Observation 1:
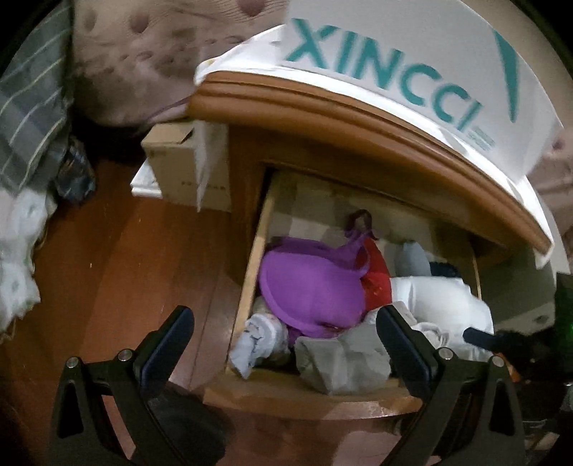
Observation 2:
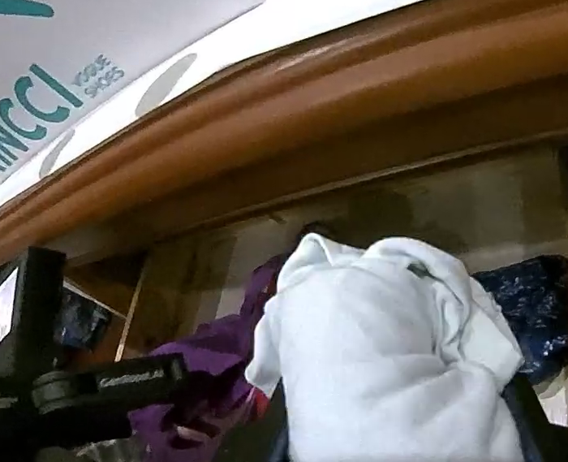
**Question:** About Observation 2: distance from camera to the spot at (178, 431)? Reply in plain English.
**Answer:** From where the picture was taken, the spot at (178, 431) is about 30.2cm away.

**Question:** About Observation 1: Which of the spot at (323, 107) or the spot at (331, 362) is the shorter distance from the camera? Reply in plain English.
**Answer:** In the comparison between the spot at (323, 107) and the spot at (331, 362), the closer to the camera is the spot at (323, 107).

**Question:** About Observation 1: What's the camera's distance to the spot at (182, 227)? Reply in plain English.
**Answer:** The estimated depth of the spot at (182, 227) from the camera is 57.8cm.

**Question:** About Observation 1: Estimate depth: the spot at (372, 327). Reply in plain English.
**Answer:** Seen from the camera, the spot at (372, 327) lies at a depth of 20.0cm.

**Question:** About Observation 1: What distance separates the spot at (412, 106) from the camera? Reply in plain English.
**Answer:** The distance between the camera and the spot at (412, 106) comes out to 12.9cm.

